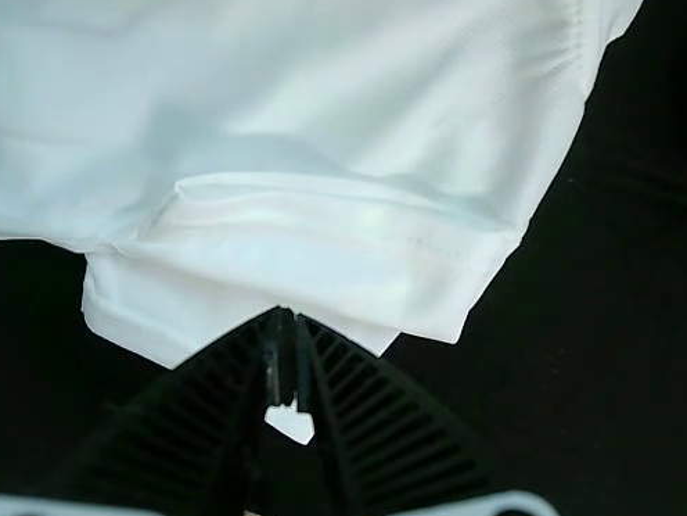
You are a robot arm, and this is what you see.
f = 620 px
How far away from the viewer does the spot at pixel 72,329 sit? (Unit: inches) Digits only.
9.6
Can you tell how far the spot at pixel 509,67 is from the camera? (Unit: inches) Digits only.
7.8
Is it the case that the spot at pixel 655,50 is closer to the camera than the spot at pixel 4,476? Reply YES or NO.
YES.
